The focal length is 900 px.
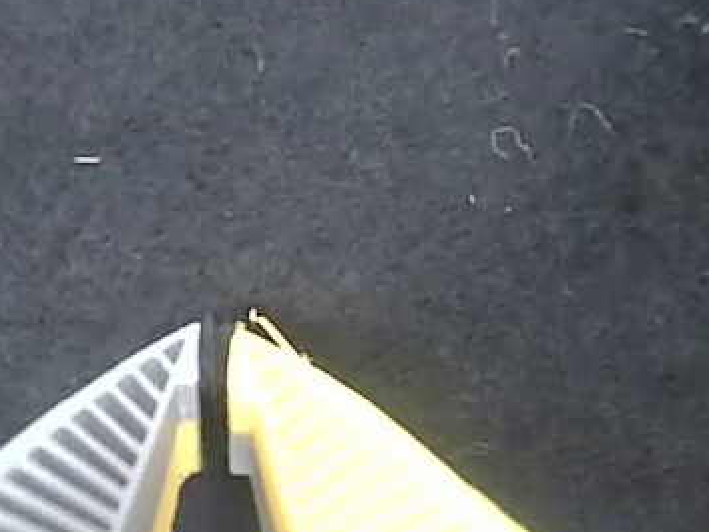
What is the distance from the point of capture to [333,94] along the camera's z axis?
12.1 cm

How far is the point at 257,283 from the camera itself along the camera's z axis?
0.416ft

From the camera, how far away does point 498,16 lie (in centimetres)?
12.1

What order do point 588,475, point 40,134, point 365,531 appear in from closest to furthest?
point 365,531 → point 40,134 → point 588,475

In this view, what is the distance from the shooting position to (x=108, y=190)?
0.398 feet

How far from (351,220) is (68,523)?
0.056 metres

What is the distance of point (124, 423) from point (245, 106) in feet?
0.146

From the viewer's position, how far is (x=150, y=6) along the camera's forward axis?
11.5 centimetres

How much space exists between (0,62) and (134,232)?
2.9 centimetres

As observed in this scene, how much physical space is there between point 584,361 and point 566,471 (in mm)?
17

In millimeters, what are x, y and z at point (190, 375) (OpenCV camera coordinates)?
(-21, 14, 115)

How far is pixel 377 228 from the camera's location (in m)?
0.126

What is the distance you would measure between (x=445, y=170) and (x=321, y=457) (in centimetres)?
4.4

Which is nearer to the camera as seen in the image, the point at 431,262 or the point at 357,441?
the point at 357,441

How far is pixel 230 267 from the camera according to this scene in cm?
12.6

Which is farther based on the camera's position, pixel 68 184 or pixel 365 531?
pixel 68 184

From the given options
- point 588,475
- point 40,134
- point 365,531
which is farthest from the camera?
point 588,475

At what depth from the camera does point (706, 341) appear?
0.451 feet

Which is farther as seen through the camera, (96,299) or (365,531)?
(96,299)

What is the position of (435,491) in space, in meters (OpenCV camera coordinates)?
(0.008, 0.023, 0.097)

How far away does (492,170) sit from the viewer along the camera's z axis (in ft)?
0.414

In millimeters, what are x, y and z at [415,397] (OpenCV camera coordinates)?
(9, 19, 134)

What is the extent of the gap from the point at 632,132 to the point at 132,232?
0.229 ft
